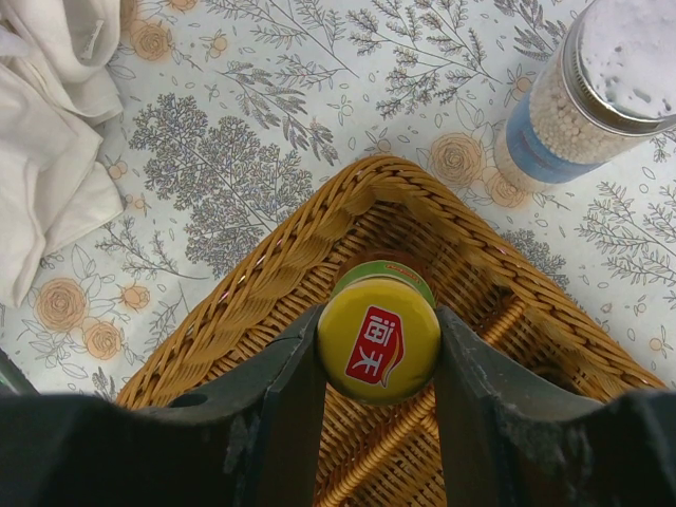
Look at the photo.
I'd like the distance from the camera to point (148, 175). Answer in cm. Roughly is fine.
35 cm
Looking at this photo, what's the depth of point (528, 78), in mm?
310 mm
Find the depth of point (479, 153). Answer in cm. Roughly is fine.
31 cm
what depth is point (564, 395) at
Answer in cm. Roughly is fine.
7 cm
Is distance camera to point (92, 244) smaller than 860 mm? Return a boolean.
true
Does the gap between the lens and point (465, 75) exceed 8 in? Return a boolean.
true
